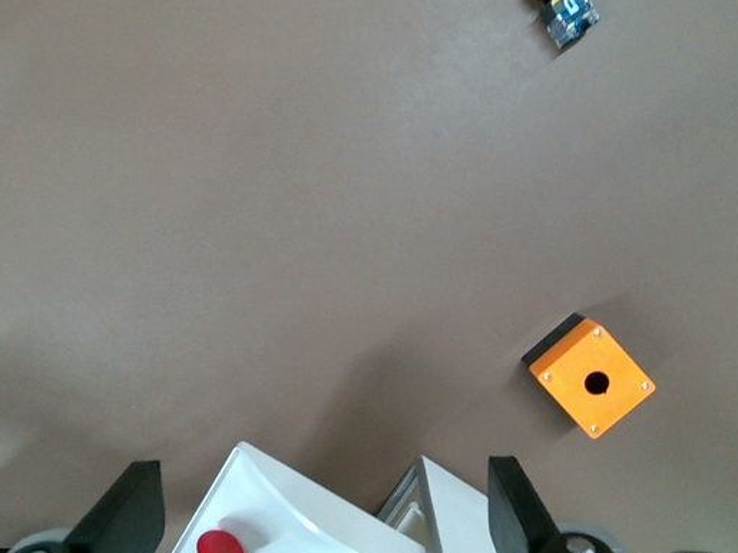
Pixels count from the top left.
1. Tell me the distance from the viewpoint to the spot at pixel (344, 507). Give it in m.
~0.400 meters
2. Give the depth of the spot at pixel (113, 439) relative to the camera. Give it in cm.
~57.7 centimeters
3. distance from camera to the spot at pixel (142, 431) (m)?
~0.575 meters
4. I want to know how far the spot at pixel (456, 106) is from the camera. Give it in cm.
~52.2 centimeters
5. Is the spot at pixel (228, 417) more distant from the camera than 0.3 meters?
yes
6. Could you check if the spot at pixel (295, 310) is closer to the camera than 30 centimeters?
no
